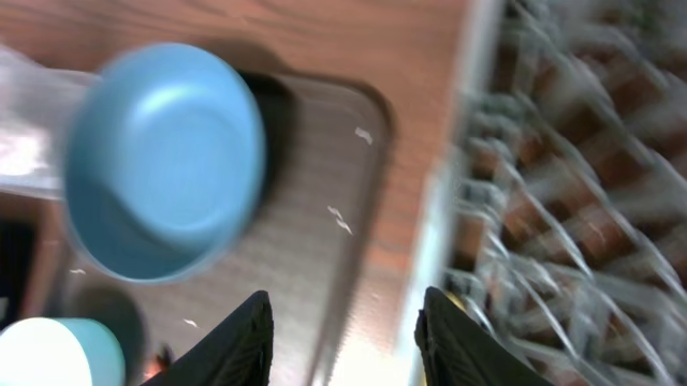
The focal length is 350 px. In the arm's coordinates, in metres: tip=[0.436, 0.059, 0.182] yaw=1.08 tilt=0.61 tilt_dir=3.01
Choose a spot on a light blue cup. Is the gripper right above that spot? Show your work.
Light blue cup: pixel (165, 160)
Spot straight below the gripper: (398, 268)
Offset right in the picture ≈ -0.225 m
Offset up in the picture ≈ 0.100 m
Picture right, in the arm's axes = (cos(yaw), sin(yaw)) = (cos(1.08), sin(1.08)) = (0.471, 0.882)
Picture up, in the arm's axes = (-sin(yaw), cos(yaw)) = (-0.882, 0.471)
Move = offset right × picture right + offset up × picture up = -0.225 × (0.471, 0.882) + 0.100 × (-0.882, 0.471) = (-0.194, -0.151) m
New position = tip + move = (0.436, 0.059) + (-0.194, -0.151) = (0.242, -0.092) m
Length of the move = √((-0.194)² + (-0.151)²) = 0.246 m
Lined up (within 0.02 m)? 0.246 ≥ 0.02, so no
